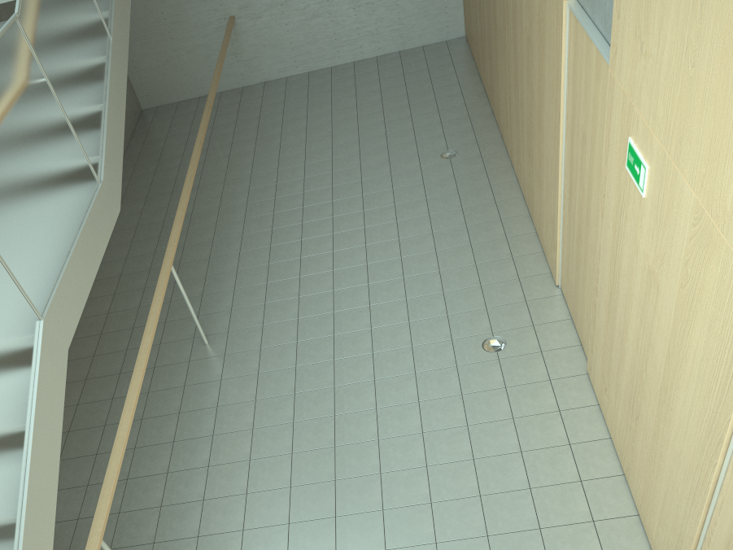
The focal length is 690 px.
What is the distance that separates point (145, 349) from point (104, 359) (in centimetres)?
175

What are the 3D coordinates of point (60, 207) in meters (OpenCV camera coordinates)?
(-1.84, -0.38, 4.48)

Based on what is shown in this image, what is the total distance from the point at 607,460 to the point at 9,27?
4355mm

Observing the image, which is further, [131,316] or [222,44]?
[222,44]

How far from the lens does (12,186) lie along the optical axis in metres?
4.00

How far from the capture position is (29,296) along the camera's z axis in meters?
3.83

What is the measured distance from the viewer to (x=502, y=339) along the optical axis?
554cm

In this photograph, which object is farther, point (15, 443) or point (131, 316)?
point (131, 316)

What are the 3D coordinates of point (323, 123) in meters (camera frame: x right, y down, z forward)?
(-0.54, -1.78, 9.53)

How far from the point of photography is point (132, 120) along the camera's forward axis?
10.7 m

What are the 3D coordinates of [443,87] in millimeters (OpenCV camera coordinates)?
(956, -2200, 9651)

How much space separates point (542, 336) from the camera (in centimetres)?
548

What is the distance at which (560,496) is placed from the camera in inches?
165

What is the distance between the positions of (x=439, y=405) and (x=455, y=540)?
3.99 feet

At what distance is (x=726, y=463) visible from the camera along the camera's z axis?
2715 millimetres

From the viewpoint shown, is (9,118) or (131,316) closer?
(9,118)

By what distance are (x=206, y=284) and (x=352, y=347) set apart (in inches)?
77.6

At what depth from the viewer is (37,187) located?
4.27 metres

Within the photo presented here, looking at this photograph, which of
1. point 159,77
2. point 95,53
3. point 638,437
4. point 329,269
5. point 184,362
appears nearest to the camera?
point 638,437

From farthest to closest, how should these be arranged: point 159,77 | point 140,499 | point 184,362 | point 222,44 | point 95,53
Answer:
point 159,77, point 222,44, point 184,362, point 95,53, point 140,499

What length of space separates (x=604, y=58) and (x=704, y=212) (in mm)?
1548

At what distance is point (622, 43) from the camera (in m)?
3.70

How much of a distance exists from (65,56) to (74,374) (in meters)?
2.57
